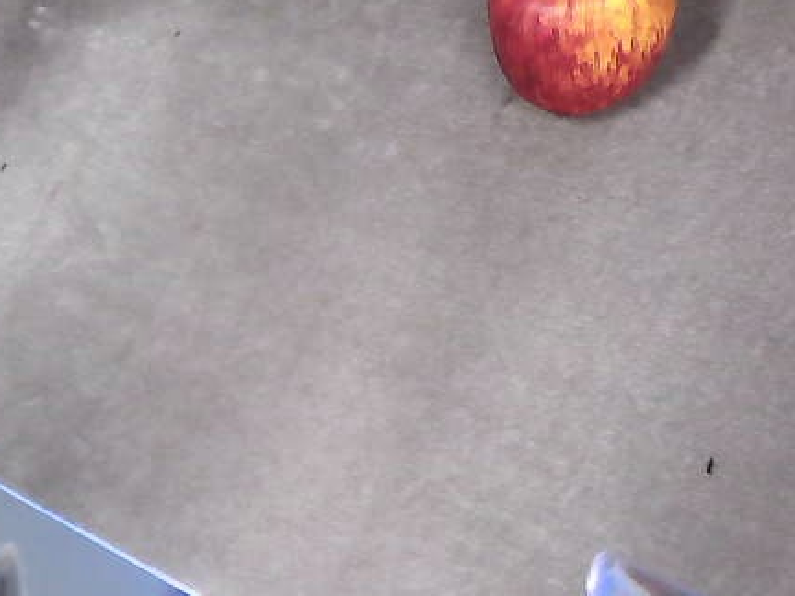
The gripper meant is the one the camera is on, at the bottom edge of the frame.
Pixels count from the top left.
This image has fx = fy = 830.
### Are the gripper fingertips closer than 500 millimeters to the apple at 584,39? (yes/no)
yes

